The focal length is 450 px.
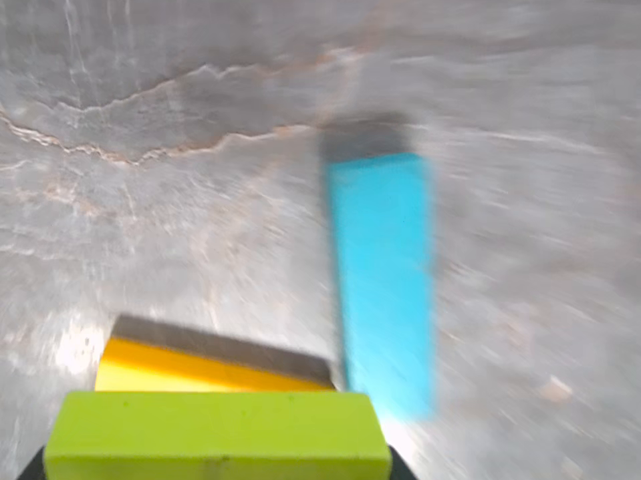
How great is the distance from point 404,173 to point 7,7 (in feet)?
0.450

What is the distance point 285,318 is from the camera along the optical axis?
0.176 metres

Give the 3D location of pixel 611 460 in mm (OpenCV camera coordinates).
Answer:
(118, 87, 229)

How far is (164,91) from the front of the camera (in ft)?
0.461

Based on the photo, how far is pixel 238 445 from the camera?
0.256 ft

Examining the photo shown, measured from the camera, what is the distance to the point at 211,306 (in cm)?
16.7

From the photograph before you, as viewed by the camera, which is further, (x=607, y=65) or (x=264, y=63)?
(x=607, y=65)

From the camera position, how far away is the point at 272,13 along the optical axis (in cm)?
14.2

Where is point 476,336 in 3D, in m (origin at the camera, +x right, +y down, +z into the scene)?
(0.057, 0.035, 0.196)

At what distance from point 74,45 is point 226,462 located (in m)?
0.126

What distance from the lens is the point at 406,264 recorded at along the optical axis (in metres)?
0.163

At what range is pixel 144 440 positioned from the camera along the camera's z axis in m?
0.075

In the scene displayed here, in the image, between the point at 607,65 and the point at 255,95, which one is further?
the point at 607,65

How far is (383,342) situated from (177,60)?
11.6cm

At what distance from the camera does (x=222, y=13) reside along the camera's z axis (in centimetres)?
13.9

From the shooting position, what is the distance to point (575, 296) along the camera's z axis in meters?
0.199

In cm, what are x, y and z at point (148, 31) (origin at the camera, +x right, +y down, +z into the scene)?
(-5.5, -6.4, 13.4)

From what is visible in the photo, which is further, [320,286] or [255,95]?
[320,286]

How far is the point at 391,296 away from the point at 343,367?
39 millimetres

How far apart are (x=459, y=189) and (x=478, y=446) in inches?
4.15

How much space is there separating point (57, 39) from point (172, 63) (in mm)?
38
